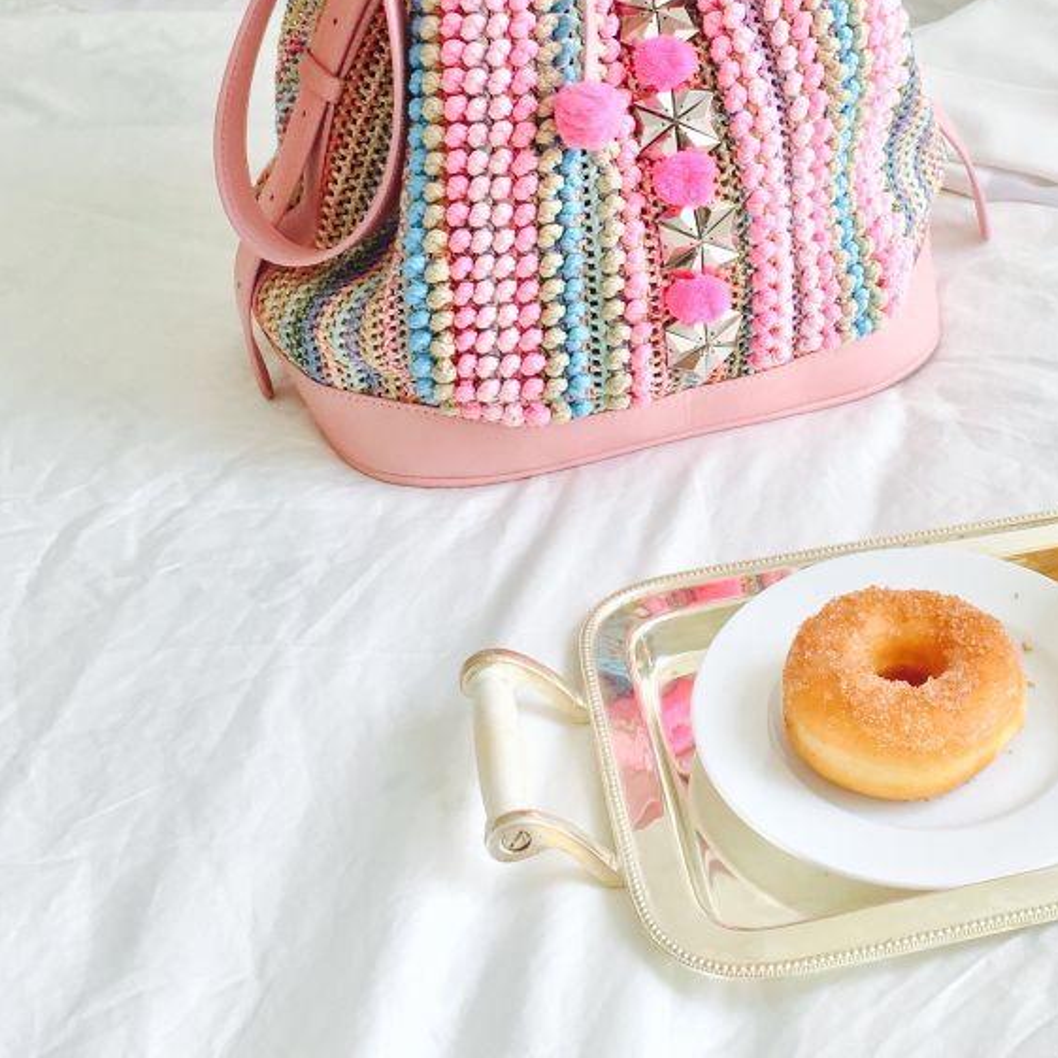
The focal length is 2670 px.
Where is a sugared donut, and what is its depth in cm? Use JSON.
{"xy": [902, 691], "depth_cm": 86.0}
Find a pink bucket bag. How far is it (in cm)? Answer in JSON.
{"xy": [585, 78], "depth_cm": 100.9}
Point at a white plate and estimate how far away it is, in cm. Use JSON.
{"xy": [987, 810], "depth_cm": 86.5}
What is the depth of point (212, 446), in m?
1.091
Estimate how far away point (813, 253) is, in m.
1.076
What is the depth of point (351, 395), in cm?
106.0
